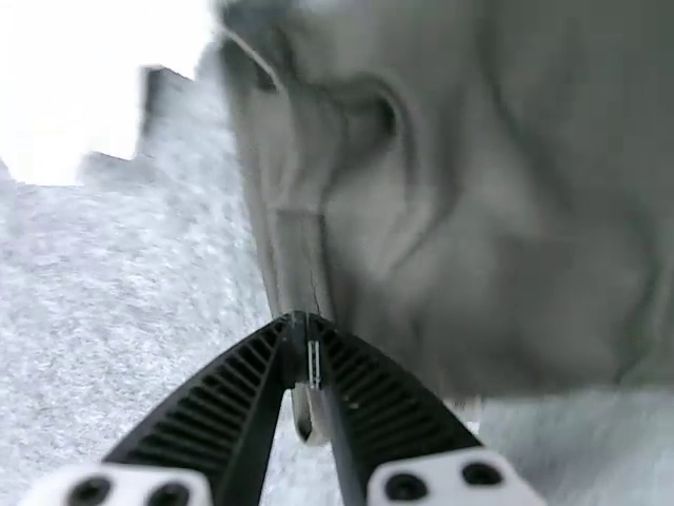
Please report the distance between the lens and the spot at pixel (354, 447). No need to be exact. Tell me briefly. The depth of the spot at pixel (354, 447) is 8cm.
What's the distance to the spot at pixel (470, 261) from the camera position? No need to be exact. Tell me briefly. From where the picture was taken, the spot at pixel (470, 261) is about 18cm away.
What distance separates the spot at pixel (560, 168) from the camera? No need to be exact. Tell me briefly. The spot at pixel (560, 168) lies at roughly 17cm from the camera.
is the spot at pixel (472, 175) behind the spot at pixel (246, 441) depth-wise
Return a boolean. true
